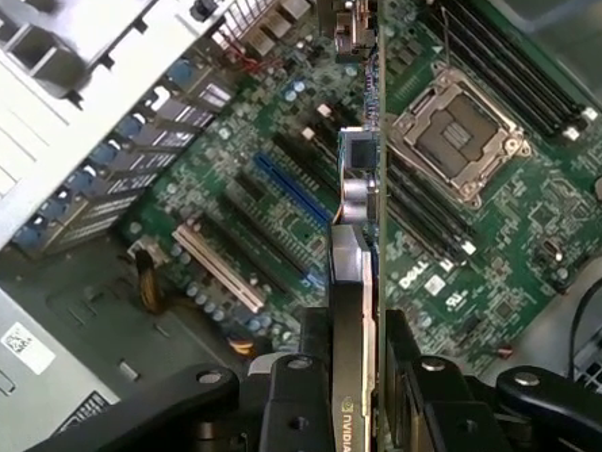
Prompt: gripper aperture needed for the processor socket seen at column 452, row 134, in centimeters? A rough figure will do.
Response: approximately 8 centimeters

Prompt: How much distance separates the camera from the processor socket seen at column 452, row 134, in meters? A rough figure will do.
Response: approximately 0.41 meters

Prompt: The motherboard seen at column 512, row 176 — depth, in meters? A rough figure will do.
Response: approximately 0.41 meters

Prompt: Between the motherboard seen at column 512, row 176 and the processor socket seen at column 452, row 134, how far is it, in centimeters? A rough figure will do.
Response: approximately 6 centimeters

